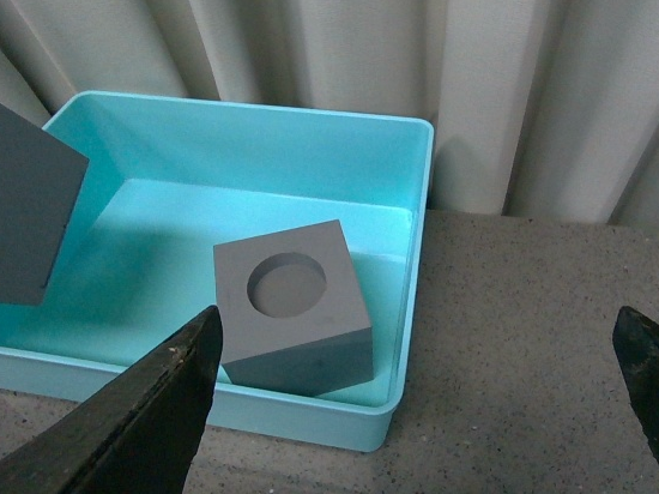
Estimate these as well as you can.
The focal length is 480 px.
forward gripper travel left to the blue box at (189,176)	35.4 centimeters.
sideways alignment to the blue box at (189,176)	Left: 18.9 centimeters.
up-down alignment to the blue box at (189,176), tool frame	Down: 13.9 centimeters.
